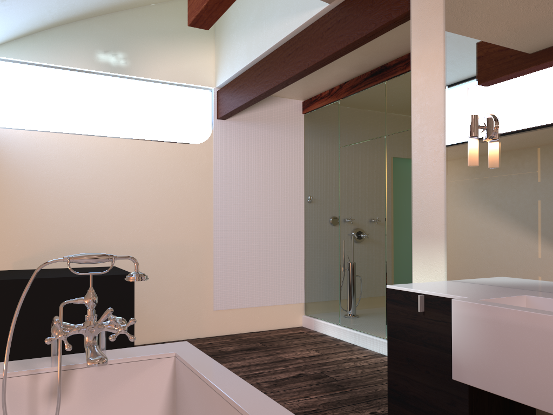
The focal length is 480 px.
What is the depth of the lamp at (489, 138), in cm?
199.0
